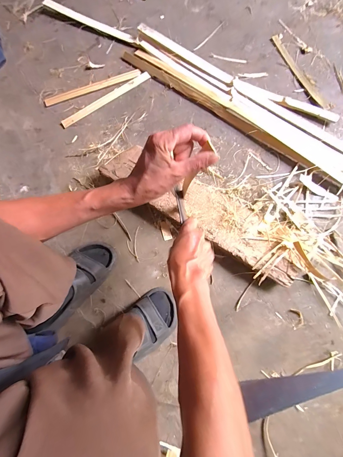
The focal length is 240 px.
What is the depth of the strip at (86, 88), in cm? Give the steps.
Edges: (44, 103), (140, 72)
True span ≈ 31.2 cm
Span in the image = √((140 − 44)² + (103 − 72)²) = 101 px
Depth = focal length × true span / span in the image = 240 × 31.2 / 101 = 74.1 cm
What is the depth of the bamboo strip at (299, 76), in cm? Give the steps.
Edges: (272, 36), (324, 108)
True span ≈ 27.4 cm
Span in the image = √((324 − 272)² + (108 − 36)²) = 89 px
Depth = focal length × true span / span in the image = 240 × 27.4 / 89 = 73.9 cm
